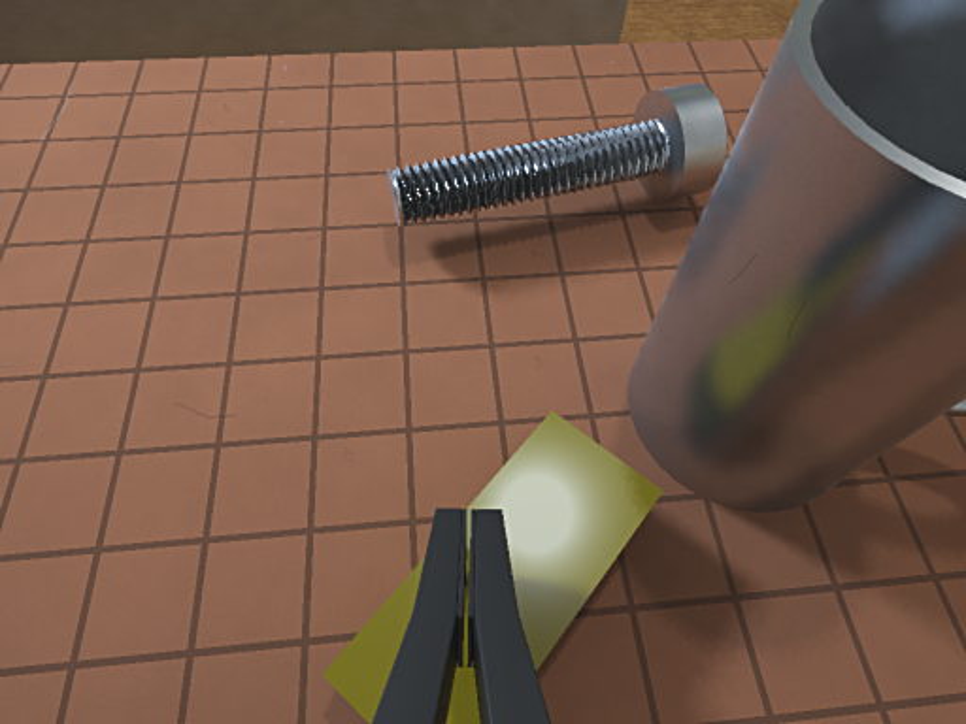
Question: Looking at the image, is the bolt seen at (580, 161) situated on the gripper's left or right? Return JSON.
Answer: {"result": "right"}

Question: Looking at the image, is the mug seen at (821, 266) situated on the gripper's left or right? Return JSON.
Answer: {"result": "right"}

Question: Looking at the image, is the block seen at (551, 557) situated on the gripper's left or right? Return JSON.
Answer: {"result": "right"}

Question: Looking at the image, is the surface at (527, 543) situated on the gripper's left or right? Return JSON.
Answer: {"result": "right"}

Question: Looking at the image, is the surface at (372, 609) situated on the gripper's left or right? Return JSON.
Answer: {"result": "left"}

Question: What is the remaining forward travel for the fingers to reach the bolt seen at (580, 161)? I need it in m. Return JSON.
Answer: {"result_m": 0.109}

